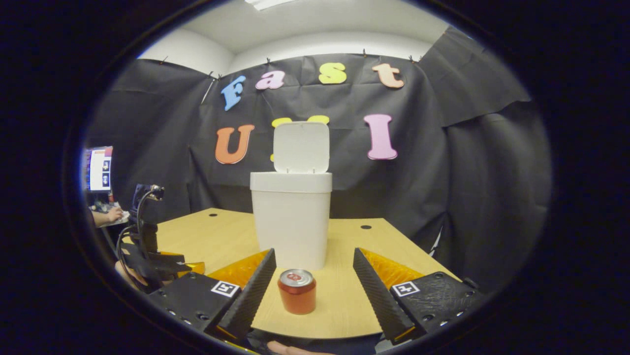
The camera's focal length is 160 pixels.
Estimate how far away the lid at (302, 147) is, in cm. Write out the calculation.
True size ≈ 19.7 cm
Opposite edges: (273, 147), (329, 147)
Size in pixels = 329 − 273 = 56 px
Depth = focal length × true size ÷ size in pixels = 160 × 19.7 ÷ 56 = 56.3 cm
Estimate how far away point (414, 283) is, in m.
0.062
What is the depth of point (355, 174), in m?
0.832
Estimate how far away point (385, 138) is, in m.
0.777
